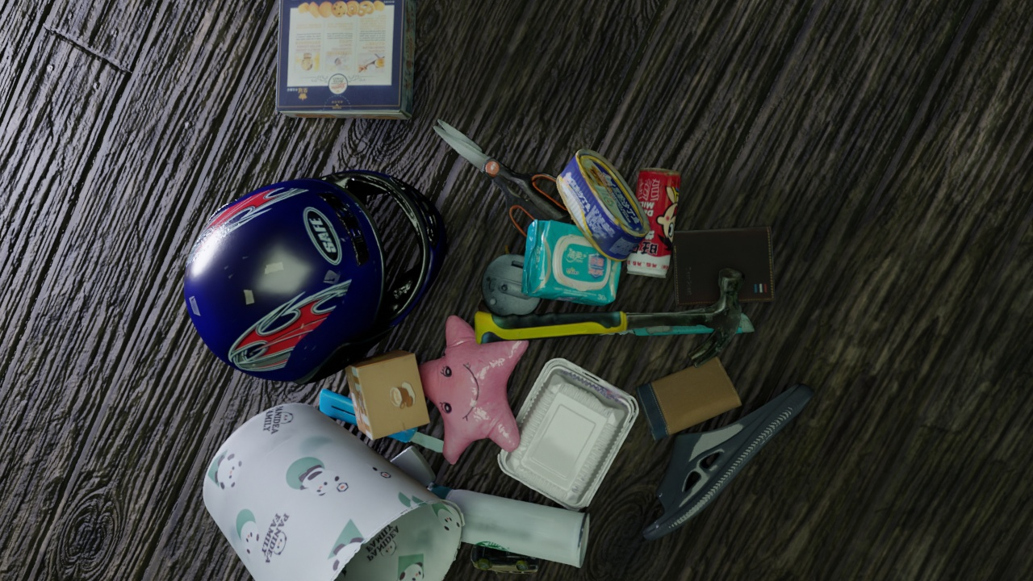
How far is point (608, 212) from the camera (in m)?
0.887
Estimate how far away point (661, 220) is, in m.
0.904
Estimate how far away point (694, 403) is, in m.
0.899
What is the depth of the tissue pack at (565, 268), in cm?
91.8
